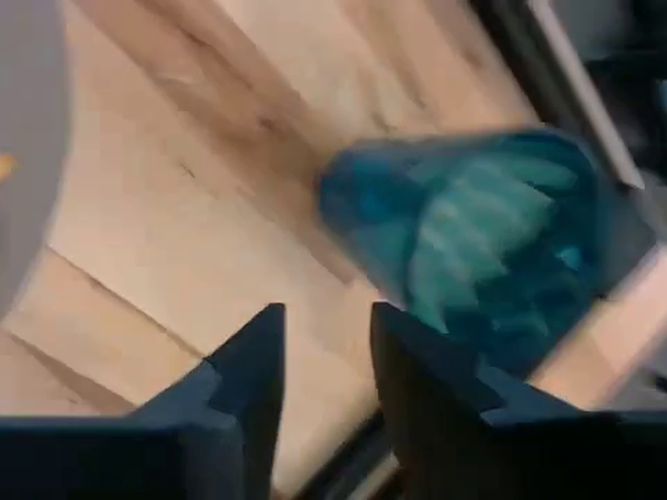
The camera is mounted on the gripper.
Camera-to-point column 273, row 261 range? Reply in plain English.
Answer: Approximately 25.4 centimetres.
So how far is point column 273, row 261 from point column 93, row 140? Reply in plain English.
Answer: They're about 10.9 centimetres apart.
Quick one: depth of point column 220, row 253? Reply in plain English.
Answer: Its depth is about 24.0 centimetres.
Point column 311, row 161 — depth? Reply in plain English.
Answer: Approximately 24.6 centimetres.
